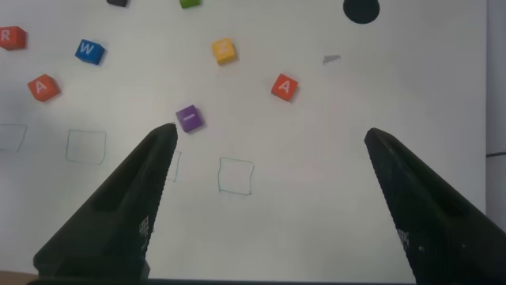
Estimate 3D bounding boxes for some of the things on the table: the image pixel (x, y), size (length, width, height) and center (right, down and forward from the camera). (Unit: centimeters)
red letter cube: [43, 88]; [3.4, 3.3, 1.6]; [-31.5, -8.1, 38.5] cm
yellow letter cube: [224, 51]; [3.3, 3.0, 1.8]; [-4.4, -13.7, 39.6] cm
blue letter cube: [88, 51]; [3.4, 3.1, 1.7]; [-25.1, -13.7, 39.4] cm

